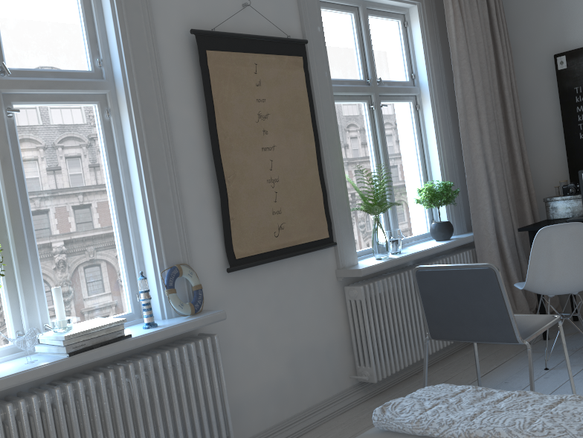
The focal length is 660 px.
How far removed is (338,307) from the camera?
3.67m

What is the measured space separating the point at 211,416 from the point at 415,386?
1.46 meters

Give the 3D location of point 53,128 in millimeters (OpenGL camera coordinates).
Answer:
(-970, 369, -2696)

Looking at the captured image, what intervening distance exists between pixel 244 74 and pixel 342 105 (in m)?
0.96

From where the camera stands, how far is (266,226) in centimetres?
329

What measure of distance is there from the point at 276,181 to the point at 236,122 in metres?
0.37

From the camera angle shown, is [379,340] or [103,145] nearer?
[103,145]

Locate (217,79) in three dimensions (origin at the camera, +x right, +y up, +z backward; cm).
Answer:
(-35, 66, -312)

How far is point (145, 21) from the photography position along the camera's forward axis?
9.47 ft

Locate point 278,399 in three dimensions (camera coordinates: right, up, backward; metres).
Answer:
(-0.07, -0.90, -3.29)

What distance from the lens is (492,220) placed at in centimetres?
446

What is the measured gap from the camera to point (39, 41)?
2.68 meters

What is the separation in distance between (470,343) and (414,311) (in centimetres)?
82

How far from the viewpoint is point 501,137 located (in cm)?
472

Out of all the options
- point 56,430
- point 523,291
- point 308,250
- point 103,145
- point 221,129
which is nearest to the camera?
point 56,430

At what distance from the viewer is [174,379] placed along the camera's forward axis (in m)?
2.73

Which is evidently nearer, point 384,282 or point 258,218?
point 258,218

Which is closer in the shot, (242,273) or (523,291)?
(242,273)

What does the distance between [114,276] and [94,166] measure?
0.48m

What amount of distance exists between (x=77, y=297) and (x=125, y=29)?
1145mm

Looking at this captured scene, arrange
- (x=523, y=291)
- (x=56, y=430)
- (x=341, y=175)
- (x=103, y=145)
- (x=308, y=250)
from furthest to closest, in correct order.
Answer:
(x=523, y=291), (x=341, y=175), (x=308, y=250), (x=103, y=145), (x=56, y=430)

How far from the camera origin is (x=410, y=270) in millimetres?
3948

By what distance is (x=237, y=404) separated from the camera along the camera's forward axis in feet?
10.2
